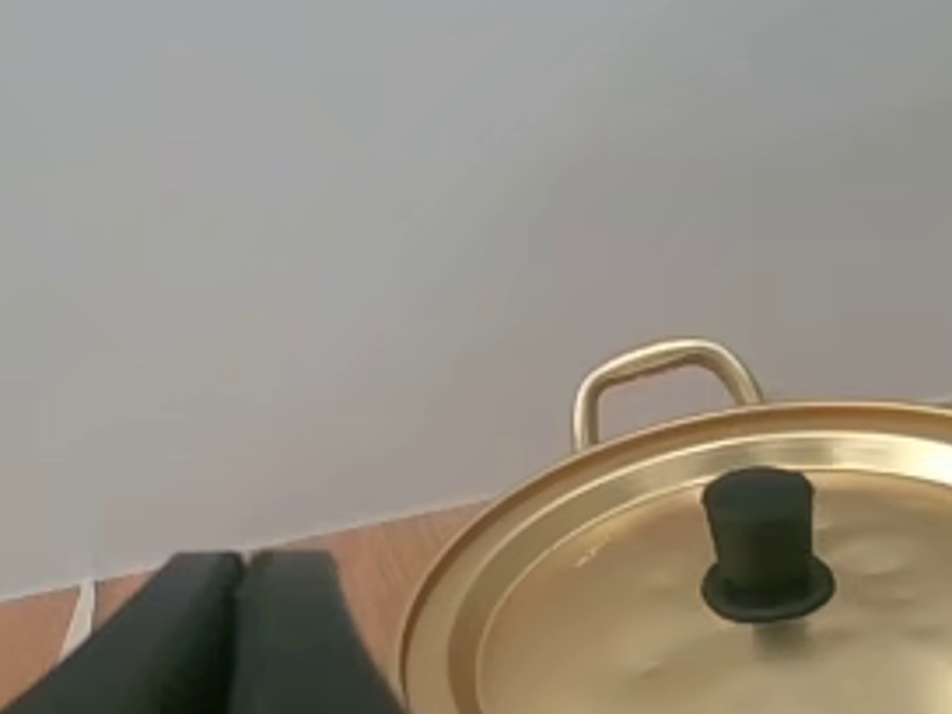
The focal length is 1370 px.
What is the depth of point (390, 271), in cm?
48.4
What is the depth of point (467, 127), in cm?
46.7
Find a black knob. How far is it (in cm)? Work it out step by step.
Position in the image: (771, 579)
Edge pixels: (770, 470), (770, 621)
Apparent size = 621 - 470 = 151 px
Physical size ≈ 3.2 cm
Distance = focal length · physical size / apparent size = 1370 · 3.2 / 151 = 29.0 cm
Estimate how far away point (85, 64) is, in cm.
45.4
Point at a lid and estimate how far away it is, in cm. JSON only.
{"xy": [761, 649], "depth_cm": 27.9}
